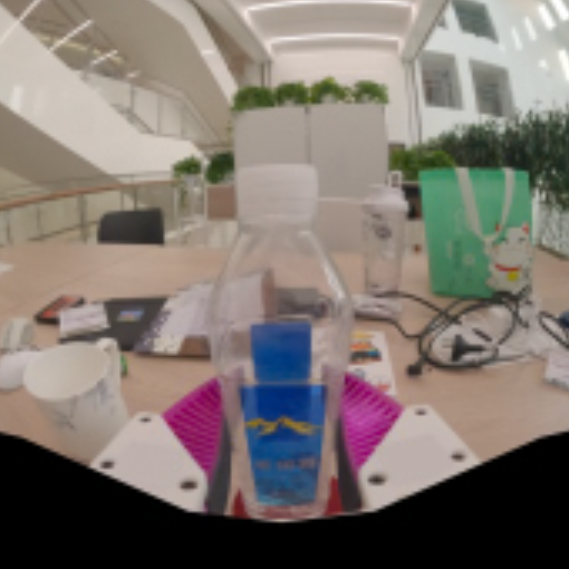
How much distance separates the camera from the white mug at x=75, y=383? 21.3 centimetres.
how far is it the table at x=476, y=413 to the white mug at x=75, y=383 40.6 centimetres.
Tell me the distance from the viewpoint to the green bag at x=476, y=222. 46.0 centimetres.
